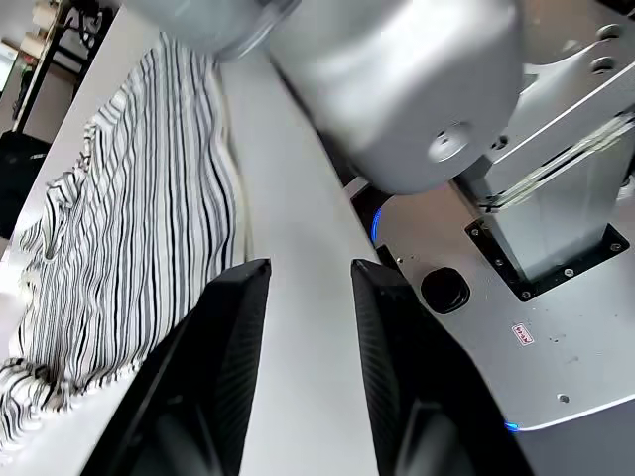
Camera-to-point at <260, 287> range? (Unit: inches)
3.3
Depth of the point at <92, 136> from the viewer? (Unit: inches)
17.2
How far from the camera would you say the point at <145, 277> is? (Unit: inches)
9.9
For this image, determine the depth of the point at <105, 247>. (Unit: inches)
12.4
